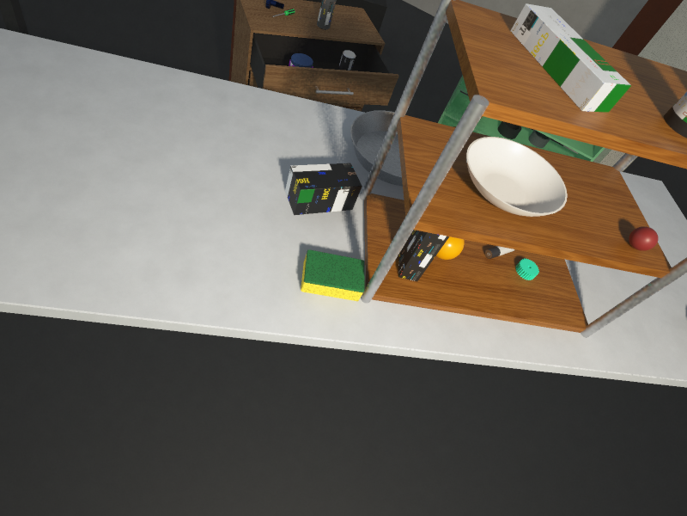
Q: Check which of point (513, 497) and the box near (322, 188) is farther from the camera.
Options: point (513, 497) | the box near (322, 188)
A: point (513, 497)
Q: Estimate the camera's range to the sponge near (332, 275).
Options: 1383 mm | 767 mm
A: 767 mm
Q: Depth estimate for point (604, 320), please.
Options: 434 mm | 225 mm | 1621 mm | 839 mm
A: 839 mm
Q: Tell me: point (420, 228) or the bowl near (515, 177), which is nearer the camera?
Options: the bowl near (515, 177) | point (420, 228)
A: point (420, 228)
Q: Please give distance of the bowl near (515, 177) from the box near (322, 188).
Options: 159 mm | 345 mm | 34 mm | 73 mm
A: 345 mm
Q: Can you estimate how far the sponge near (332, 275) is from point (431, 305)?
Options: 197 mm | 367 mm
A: 197 mm
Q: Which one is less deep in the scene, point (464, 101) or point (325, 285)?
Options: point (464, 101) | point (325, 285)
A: point (325, 285)
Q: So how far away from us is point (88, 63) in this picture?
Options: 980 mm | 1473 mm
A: 980 mm
